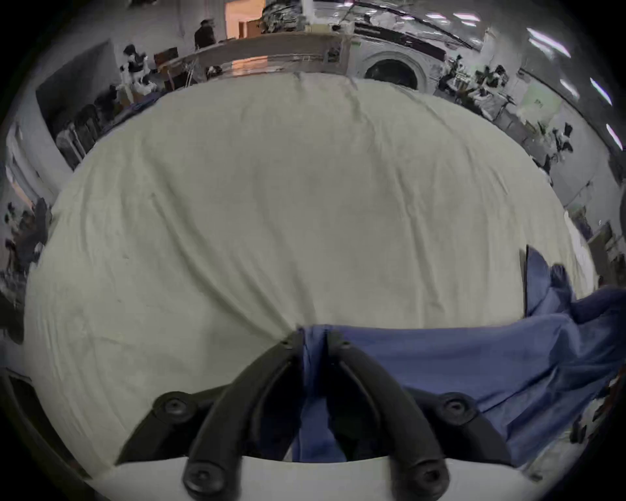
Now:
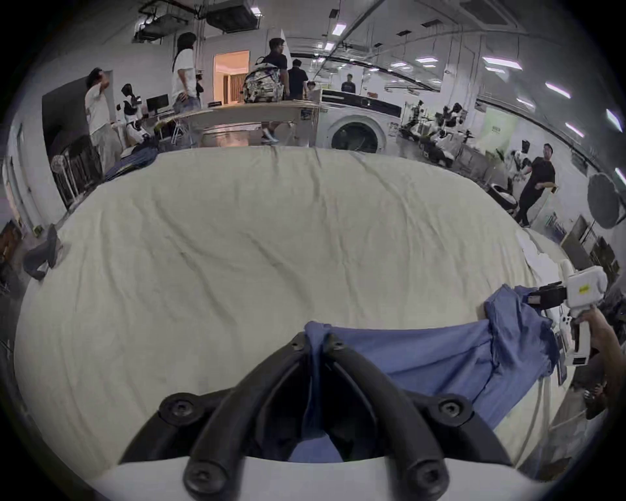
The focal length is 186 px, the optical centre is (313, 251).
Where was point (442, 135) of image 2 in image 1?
[482, 93]
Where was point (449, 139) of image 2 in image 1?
[488, 99]
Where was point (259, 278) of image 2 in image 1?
[266, 226]
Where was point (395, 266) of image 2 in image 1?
[472, 225]
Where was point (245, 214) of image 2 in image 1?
[254, 134]
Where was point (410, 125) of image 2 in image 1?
[447, 77]
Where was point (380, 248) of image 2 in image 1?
[452, 194]
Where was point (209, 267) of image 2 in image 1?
[189, 211]
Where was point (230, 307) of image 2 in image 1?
[214, 279]
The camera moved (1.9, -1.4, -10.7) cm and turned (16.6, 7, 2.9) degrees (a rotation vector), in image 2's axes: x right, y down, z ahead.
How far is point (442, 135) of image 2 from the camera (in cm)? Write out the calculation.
Same point in image 1: (482, 93)
Lens distortion: too large to triangulate
Estimated depth: about 292.4 cm
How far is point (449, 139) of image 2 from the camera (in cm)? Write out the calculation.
Same point in image 1: (488, 99)
Lens distortion: too large to triangulate
Estimated depth: about 289.1 cm
